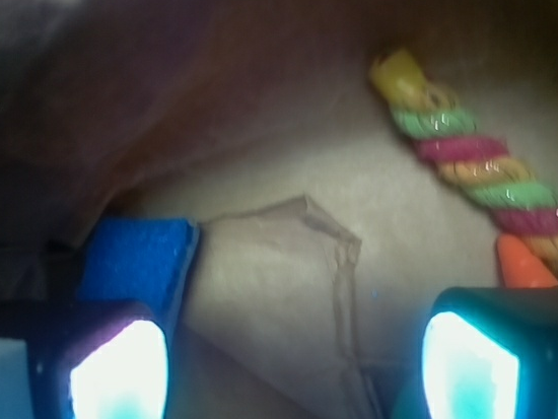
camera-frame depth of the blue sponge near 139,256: 10 cm
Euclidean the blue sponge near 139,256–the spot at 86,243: 2 cm
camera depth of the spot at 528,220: 9 cm
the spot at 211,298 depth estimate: 11 cm
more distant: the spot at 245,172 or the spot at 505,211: the spot at 245,172
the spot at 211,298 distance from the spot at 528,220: 10 cm
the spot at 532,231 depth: 9 cm
